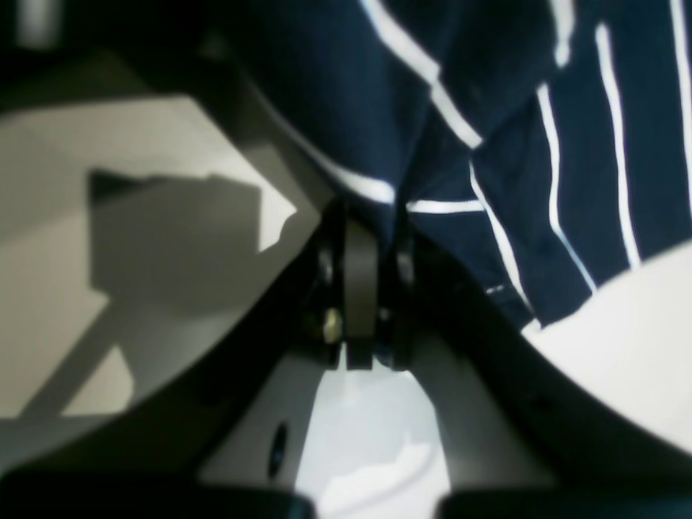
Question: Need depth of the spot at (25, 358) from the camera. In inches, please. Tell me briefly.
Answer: Depth: 4.2 inches.

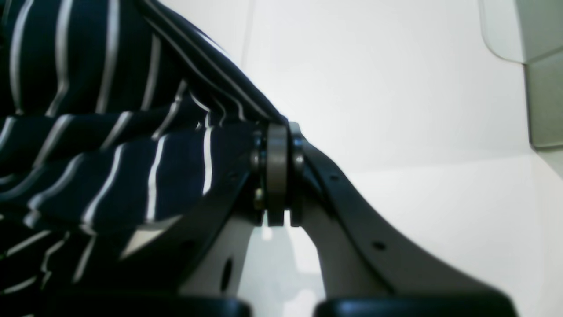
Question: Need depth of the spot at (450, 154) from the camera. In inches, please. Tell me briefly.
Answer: Depth: 10.2 inches.

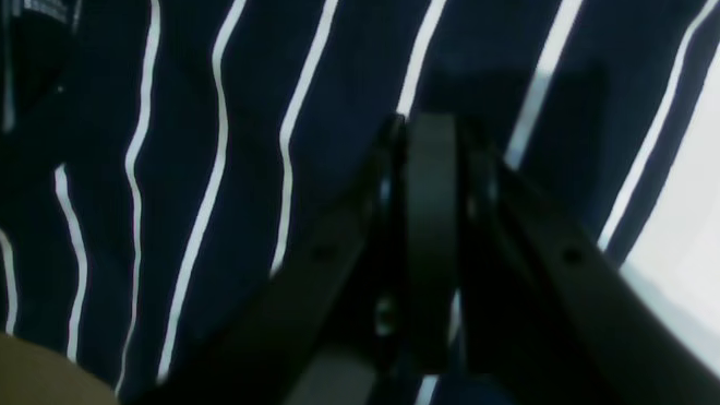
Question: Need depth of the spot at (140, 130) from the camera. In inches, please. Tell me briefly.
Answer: Depth: 7.4 inches.

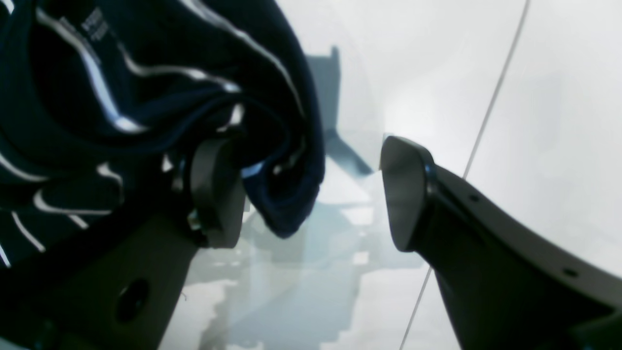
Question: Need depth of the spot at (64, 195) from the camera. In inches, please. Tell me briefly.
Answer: Depth: 4.4 inches.

